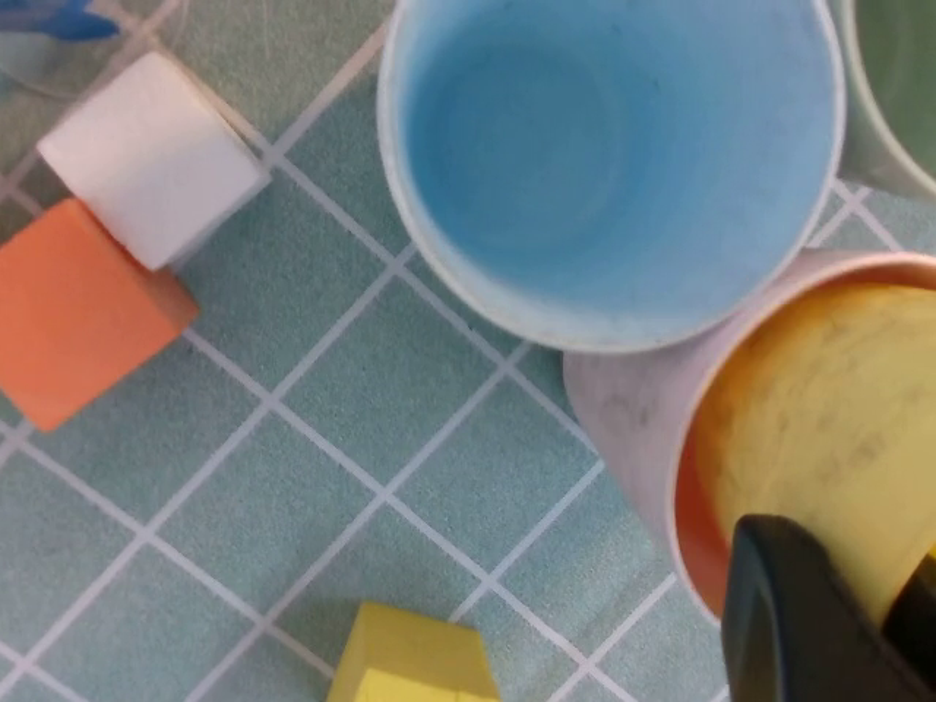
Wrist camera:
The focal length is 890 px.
Looking at the picture, what's the actual width of the white block? (Unit: meters)
0.033 m.
Camera-to-white block range? (Unit: meters)
0.190 m.
hey which is further back, the pink cup seen at column 629, row 402 or the light blue cup seen at column 607, row 163
The light blue cup.
